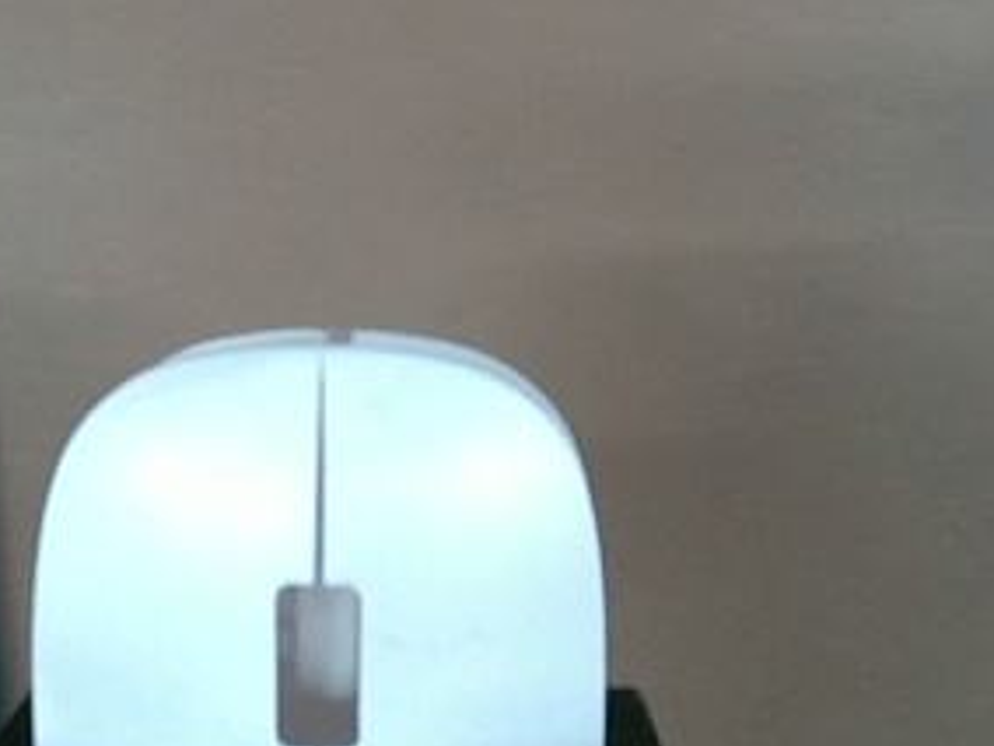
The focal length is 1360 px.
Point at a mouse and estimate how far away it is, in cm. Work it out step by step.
Pixel: (323, 621)
Edges: (33, 719), (603, 719)
Size in the image = 603 − 33 = 570 px
Real size ≈ 5.5 cm
Distance from the camera = focal length × real size / size in the image = 1360 × 5.5 / 570 = 13.1 cm
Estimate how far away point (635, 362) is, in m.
0.288
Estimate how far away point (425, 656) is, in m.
0.129
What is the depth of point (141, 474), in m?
0.130
